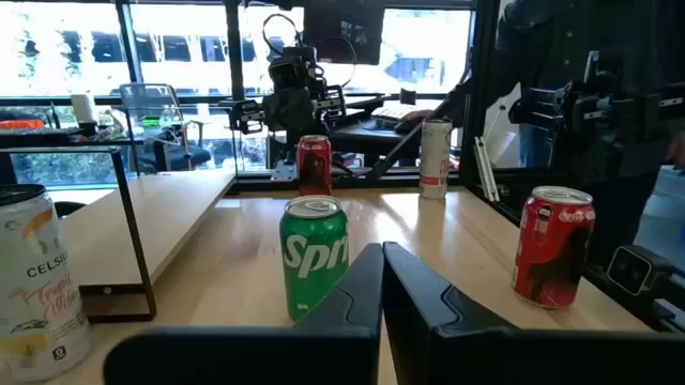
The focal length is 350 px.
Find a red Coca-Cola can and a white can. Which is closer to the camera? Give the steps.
Red Coca-Cola can: pixel (558, 218), depth ≈ 34.0 cm
White can: pixel (434, 170), depth ≈ 68.7 cm
Compare the depths: 34.0 < 68.7
Closer: red Coca-Cola can
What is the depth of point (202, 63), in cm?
314.6
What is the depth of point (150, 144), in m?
2.292
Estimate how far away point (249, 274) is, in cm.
43.7
